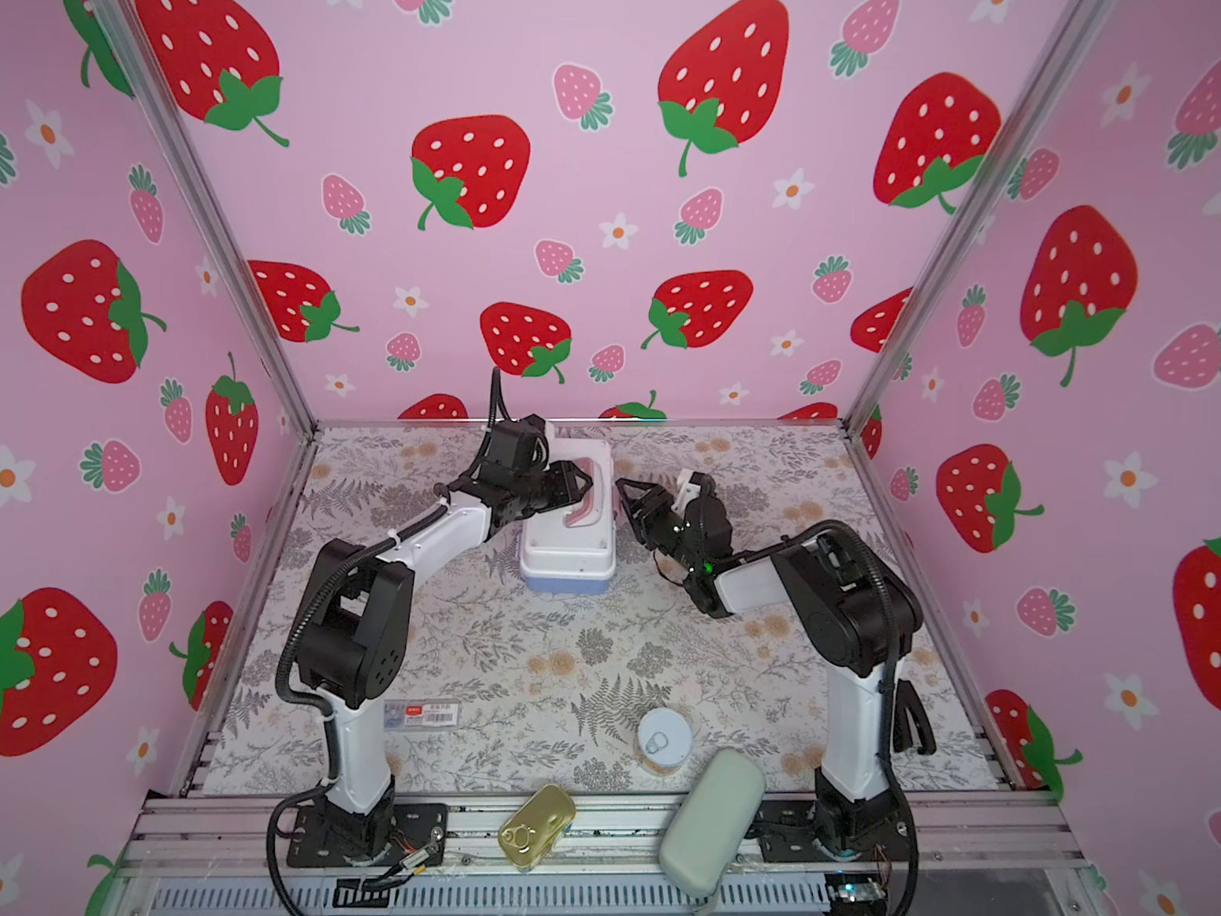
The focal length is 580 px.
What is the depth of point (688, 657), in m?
0.92
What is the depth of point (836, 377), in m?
1.20
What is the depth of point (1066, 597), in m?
0.76
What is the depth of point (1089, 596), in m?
0.75
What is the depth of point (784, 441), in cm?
121.4
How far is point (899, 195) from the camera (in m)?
0.91
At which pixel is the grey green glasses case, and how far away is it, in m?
(707, 831), 0.730 m
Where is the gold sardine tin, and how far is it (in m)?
(536, 828), 0.722 m
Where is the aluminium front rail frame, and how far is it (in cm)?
(192, 853), 75.1 cm
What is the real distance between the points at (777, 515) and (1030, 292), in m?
0.50
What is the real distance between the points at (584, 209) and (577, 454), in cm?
40.1
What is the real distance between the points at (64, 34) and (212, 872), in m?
1.03
